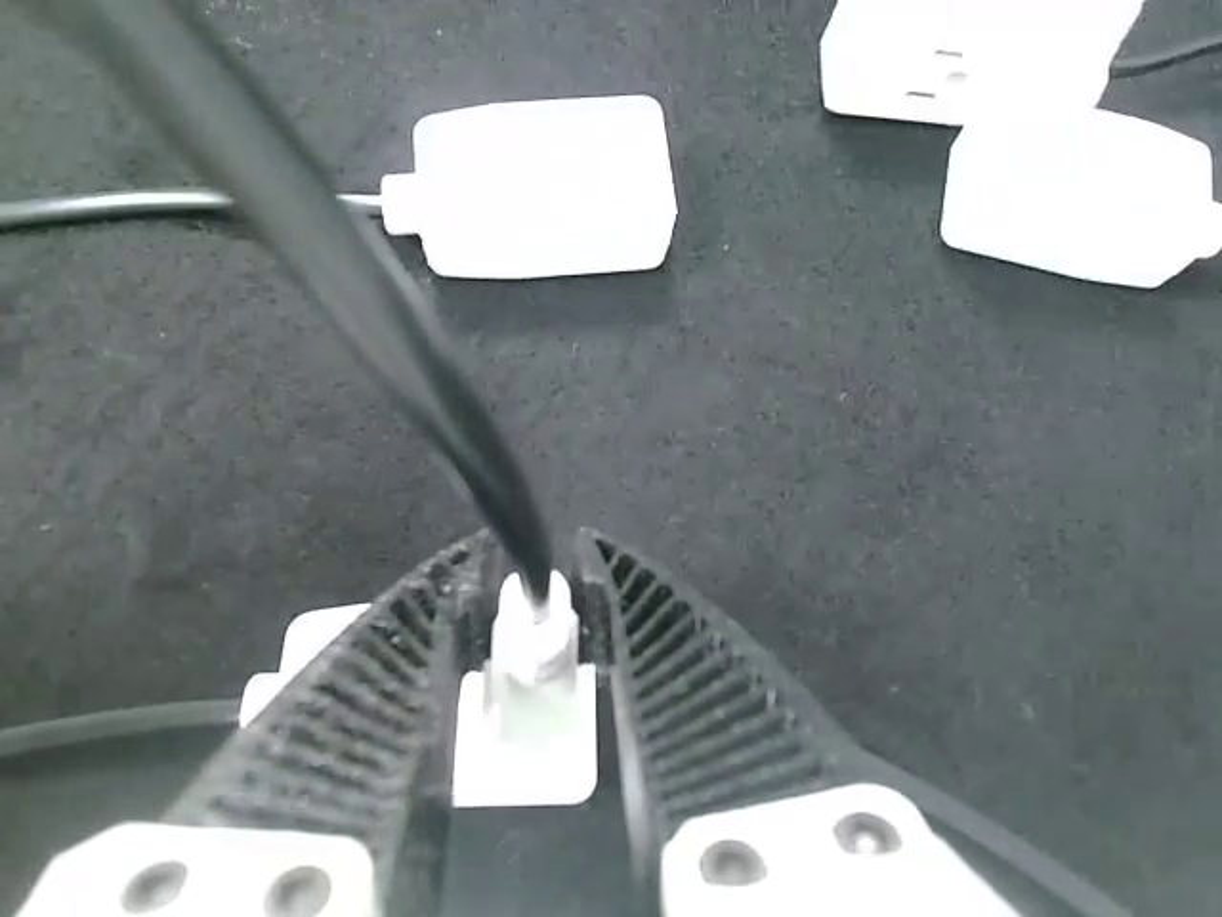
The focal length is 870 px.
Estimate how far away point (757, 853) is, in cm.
7.6
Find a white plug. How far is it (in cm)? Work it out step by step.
Pixel: (554, 186)
Edges: (381, 199), (673, 179)
Apparent span = sqrt((673 - 381)^2 + (199 - 179)^2) = 293 px
Real span: about 5.6 cm
Depth = focal length * real span / apparent span = 870 * 5.6 / 293 = 16.6 cm
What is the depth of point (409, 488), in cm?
16.4
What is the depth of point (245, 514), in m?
0.161
